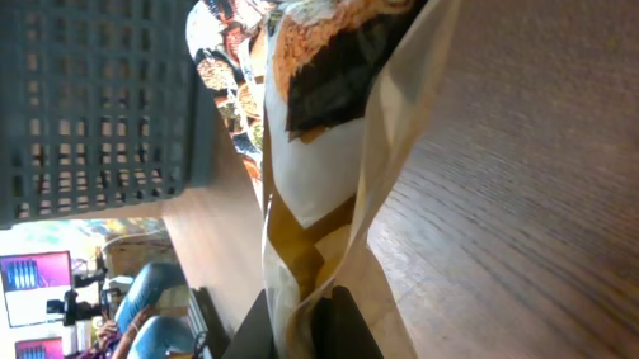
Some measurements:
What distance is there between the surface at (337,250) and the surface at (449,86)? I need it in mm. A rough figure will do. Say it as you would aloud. One hundred sixty millimetres
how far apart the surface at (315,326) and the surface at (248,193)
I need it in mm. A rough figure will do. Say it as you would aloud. Four hundred four millimetres
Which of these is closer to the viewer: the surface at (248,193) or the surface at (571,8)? The surface at (571,8)
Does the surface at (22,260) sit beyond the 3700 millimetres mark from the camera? No
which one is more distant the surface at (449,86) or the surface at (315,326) The surface at (449,86)
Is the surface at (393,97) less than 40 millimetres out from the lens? No
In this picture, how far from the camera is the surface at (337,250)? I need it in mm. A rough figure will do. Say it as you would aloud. Ninety-four millimetres
